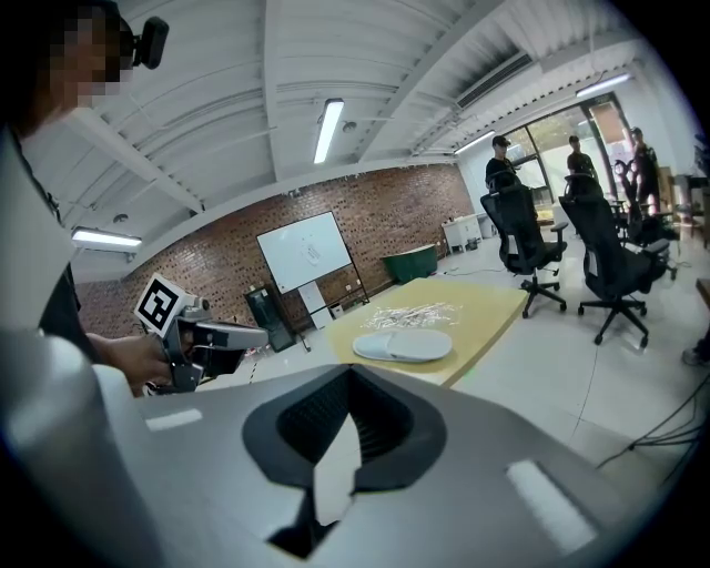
1. Which is farther from the spot the photo was taken from, the board @ [488, 305] or pixel [295, 347]?
Pixel [295, 347] is farther.
2. Length of the straight line joining pixel [469, 188] and pixel [374, 166]?
The distance is about 3.26 m.
3. How far is it from pixel [298, 208] over to pixel [450, 310]?
Roughly 3.03 m.
